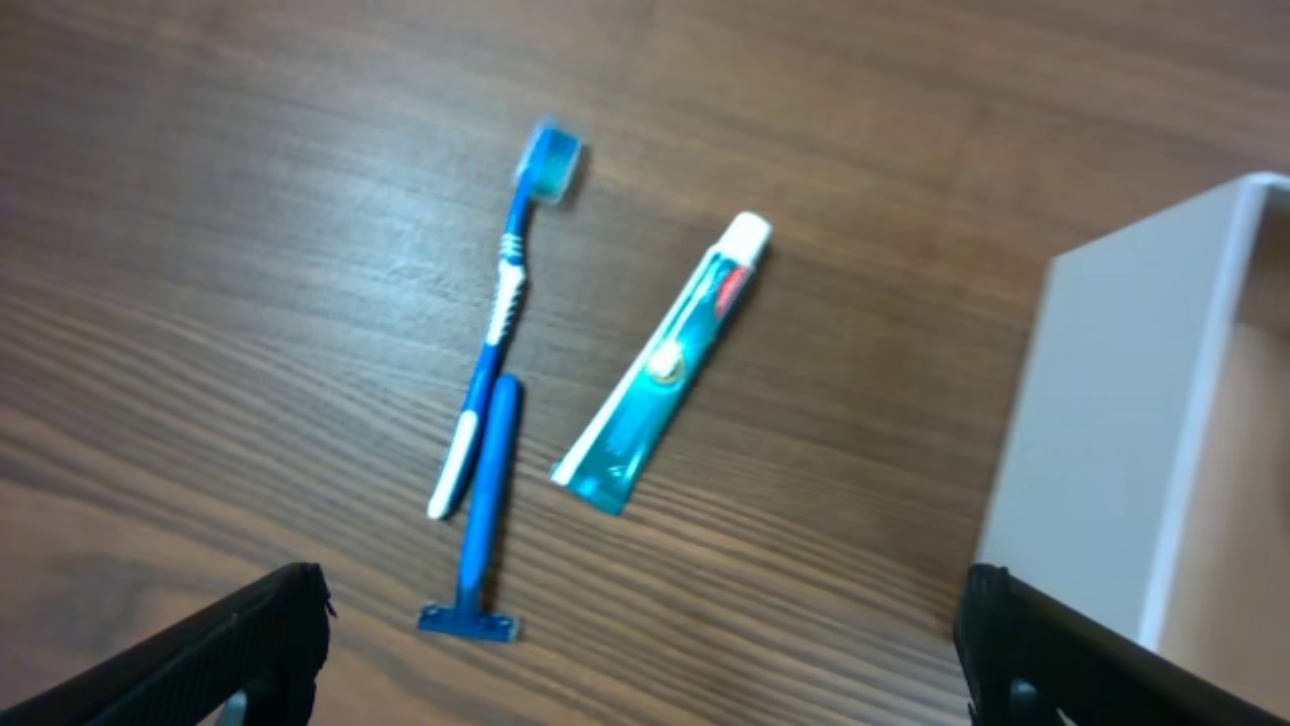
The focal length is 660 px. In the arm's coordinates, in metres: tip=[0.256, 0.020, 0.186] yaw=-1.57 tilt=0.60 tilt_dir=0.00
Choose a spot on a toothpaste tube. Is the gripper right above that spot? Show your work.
Toothpaste tube: at (597, 470)
Where the gripper would land: (643, 504)
Offset right in the picture: about -0.020 m
Offset up in the picture: about 0.015 m
Picture right, in the arm's axes = (cos(yaw), sin(yaw)) = (cos(-1.57), sin(-1.57)) = (0.001, -1.000)
Picture up, in the arm's axes = (-sin(yaw), cos(yaw)) = (1.000, 0.001)
Move = offset right * picture right + offset up * picture up = -0.020 * (0.001, -1.000) + 0.015 * (1.000, 0.001) = (0.015, 0.020) m
Target = tip + move = (0.256, 0.020) + (0.015, 0.020) = (0.271, 0.040) m
Distance to move = sqrt(0.015^2 + 0.020^2) = 0.025 m
Lined up (within 0.02 m)? 0.025 >= 0.02, so no
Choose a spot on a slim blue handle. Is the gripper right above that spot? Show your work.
Slim blue handle: at (504, 412)
Where the gripper would land: (643, 504)
Offset right in the picture: about -0.060 m
Offset up in the picture: about 0.039 m
Picture right, in the arm's axes = (cos(yaw), sin(yaw)) = (cos(-1.57), sin(-1.57)) = (0.001, -1.000)
Picture up, in the arm's axes = (-sin(yaw), cos(yaw)) = (1.000, 0.001)
Move = offset right * picture right + offset up * picture up = -0.060 * (0.001, -1.000) + 0.039 * (1.000, 0.001) = (0.039, 0.060) m
Target = tip + move = (0.256, 0.020) + (0.039, 0.060) = (0.295, 0.080) m
Distance to move = sqrt(0.039^2 + 0.060^2) = 0.072 m
Lined up (within 0.02 m)? 0.072 >= 0.02, so no
